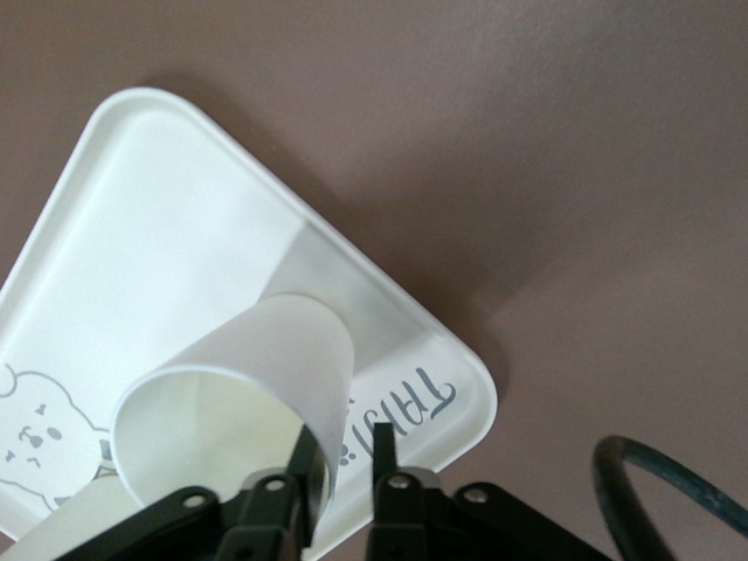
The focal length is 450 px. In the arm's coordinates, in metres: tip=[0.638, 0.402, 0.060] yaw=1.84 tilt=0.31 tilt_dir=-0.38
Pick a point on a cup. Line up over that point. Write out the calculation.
Cup: pixel (216, 417)
Spot straight below the gripper: (374, 365)
Offset right in the image ≈ -0.063 m
Offset up in the image ≈ -0.010 m
Image right, in the arm's axes = (cos(yaw), sin(yaw)) = (cos(1.84), sin(1.84)) = (-0.266, 0.964)
Image up, in the arm's axes = (-sin(yaw), cos(yaw)) = (-0.964, -0.266)
Move = offset right * image right + offset up * image up = -0.063 * (-0.266, 0.964) + (-0.010) * (-0.964, -0.266) = (0.026, -0.058) m
New position = tip + move = (0.638, 0.402) + (0.026, -0.058) = (0.664, 0.344) m
Length of the move = sqrt(0.026^2 + (-0.058)^2) = 0.064 m
Already lined up (within 0.02 m)? 0.064 >= 0.02, so no
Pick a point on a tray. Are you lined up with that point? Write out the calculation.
Tray: pixel (167, 230)
Spot straight below the gripper: (374, 365)
Offset right in the image ≈ -0.098 m
Offset up in the image ≈ 0.063 m
Image right, in the arm's axes = (cos(yaw), sin(yaw)) = (cos(1.84), sin(1.84)) = (-0.266, 0.964)
Image up, in the arm's axes = (-sin(yaw), cos(yaw)) = (-0.964, -0.266)
Move = offset right * image right + offset up * image up = -0.098 * (-0.266, 0.964) + 0.063 * (-0.964, -0.266) = (-0.035, -0.111) m
New position = tip + move = (0.638, 0.402) + (-0.035, -0.111) = (0.603, 0.291) m
Length of the move = sqrt((-0.035)^2 + (-0.111)^2) = 0.116 m
Lined up (within 0.02 m)? 0.116 >= 0.02, so no
